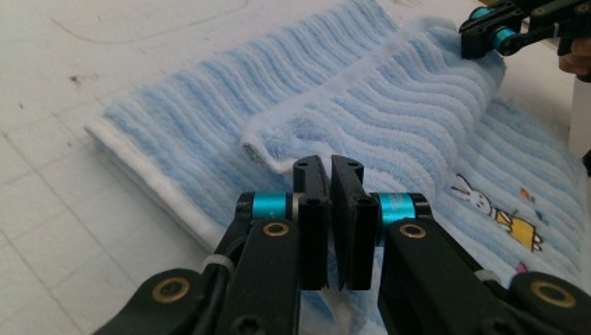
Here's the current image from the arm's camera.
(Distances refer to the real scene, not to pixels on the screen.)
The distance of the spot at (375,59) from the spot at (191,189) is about 16.5 centimeters.
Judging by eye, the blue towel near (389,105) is 19.0 centimeters from the camera.
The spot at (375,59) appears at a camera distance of 21.7 centimeters.
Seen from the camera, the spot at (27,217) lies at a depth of 11.3 centimeters.
